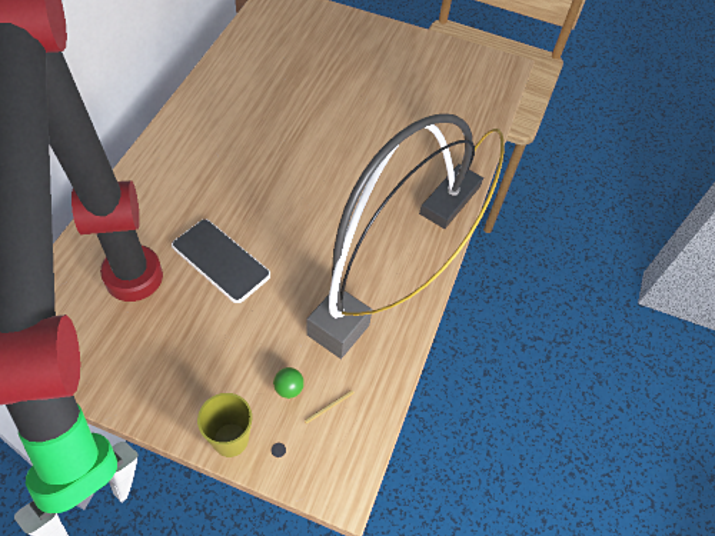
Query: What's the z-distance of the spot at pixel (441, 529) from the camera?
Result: 176.7 cm.
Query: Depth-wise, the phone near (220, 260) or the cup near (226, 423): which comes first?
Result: The cup.
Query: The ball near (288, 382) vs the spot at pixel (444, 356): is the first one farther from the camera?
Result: No.
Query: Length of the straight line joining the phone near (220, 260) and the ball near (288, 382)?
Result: 24.8 cm.
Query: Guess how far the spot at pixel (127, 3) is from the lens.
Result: 116.4 cm.
